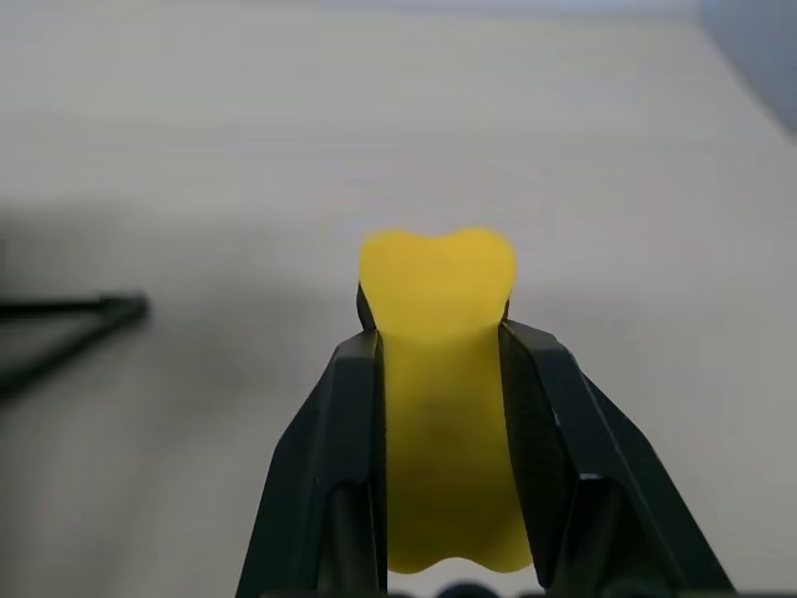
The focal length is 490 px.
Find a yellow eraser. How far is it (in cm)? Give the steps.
Position in the image: (440, 374)
Edges: (436, 237), (452, 557)
Size in the image = √((452 − 436)² + (557 − 237)²) = 320 px
True size ≈ 6.0 cm
Depth = focal length × true size / size in the image = 490 × 6.0 / 320 = 9.2 cm
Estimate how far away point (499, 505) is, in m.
0.086
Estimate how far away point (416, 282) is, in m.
0.099
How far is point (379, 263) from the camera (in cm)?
10.0
